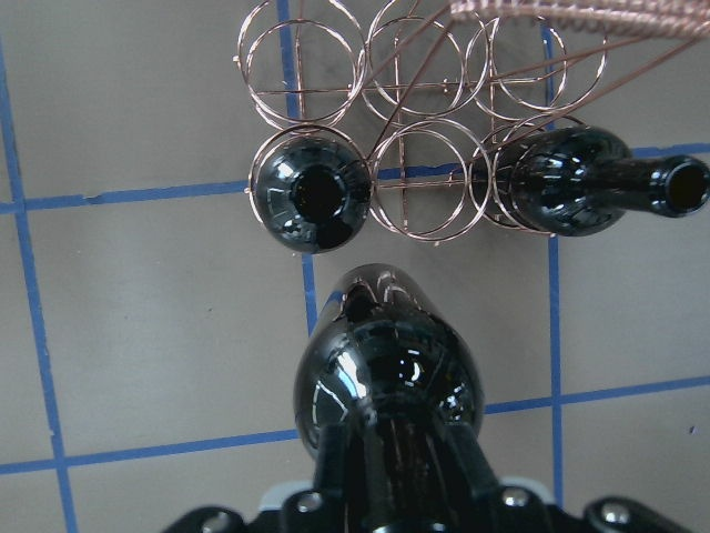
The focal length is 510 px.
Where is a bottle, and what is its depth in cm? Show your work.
Position in the image: (568, 182)
Opposite edges: (593, 128), (612, 223)
Apparent span = sqrt((612 - 593)^2 + (223 - 128)^2) = 97 px
Real span: about 5.9 cm
Depth = focal length * real span / apparent span = 510 * 5.9 / 97 = 31.0 cm
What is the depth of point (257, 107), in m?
0.443
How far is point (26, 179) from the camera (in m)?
0.443
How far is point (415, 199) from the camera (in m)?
0.477
